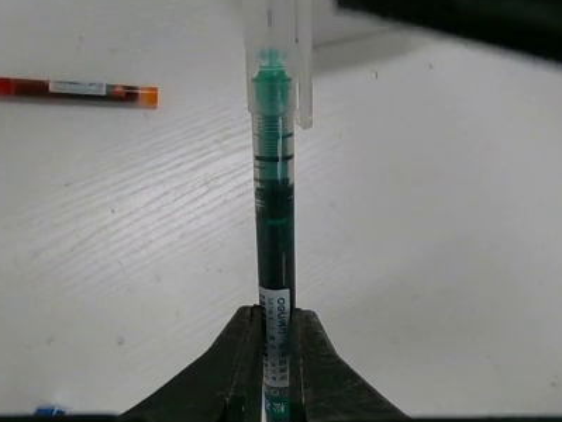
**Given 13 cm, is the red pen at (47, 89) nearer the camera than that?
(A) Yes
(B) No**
B

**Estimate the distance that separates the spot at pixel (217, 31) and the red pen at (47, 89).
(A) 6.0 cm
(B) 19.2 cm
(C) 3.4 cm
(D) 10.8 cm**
D

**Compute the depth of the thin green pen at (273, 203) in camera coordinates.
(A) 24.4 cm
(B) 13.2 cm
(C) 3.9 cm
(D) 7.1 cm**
B

